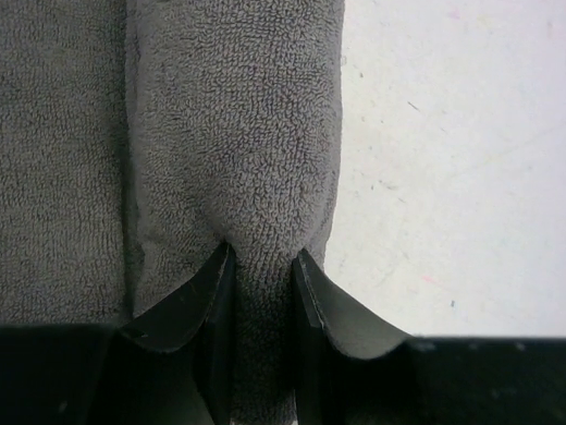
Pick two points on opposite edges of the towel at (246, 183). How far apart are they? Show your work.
True size ≈ 6.9 cm
Edges: (135, 182), (336, 185)
Size in the image = √((336 − 135)² + (185 − 182)²) = 201 px
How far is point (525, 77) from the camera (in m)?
0.357
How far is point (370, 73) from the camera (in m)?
0.262
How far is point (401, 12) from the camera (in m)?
0.277
